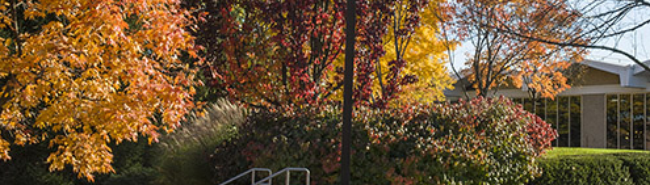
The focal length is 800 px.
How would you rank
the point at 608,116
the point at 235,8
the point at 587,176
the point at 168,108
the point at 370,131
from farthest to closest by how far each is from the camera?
1. the point at 608,116
2. the point at 235,8
3. the point at 587,176
4. the point at 370,131
5. the point at 168,108

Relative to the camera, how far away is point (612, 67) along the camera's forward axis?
30.7 meters

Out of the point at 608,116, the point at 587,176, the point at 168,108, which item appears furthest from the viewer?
the point at 608,116

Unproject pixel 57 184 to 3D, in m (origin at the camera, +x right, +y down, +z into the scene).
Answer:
(-5.26, 1.83, 16.68)

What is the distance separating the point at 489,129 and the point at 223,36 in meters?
5.36

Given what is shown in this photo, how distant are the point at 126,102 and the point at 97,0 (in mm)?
1096

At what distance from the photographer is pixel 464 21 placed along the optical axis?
24093 mm

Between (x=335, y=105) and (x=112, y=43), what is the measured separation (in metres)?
5.77

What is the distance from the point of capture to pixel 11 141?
17.3 metres

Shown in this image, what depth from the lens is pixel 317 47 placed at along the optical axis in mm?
15178

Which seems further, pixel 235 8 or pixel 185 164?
pixel 235 8

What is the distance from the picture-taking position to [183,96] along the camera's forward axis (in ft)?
30.1

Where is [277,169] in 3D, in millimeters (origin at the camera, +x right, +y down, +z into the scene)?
(-681, 1136, 11937)

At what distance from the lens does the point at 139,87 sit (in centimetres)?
882

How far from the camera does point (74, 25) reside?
8.58 meters

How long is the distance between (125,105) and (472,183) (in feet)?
20.0

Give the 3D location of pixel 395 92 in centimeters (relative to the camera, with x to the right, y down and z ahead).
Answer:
(136, 0, 1544)

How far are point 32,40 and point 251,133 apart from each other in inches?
185

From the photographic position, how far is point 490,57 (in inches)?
1006

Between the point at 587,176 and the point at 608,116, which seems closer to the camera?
the point at 587,176

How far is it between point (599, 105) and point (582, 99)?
1033mm

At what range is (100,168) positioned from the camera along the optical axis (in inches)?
378
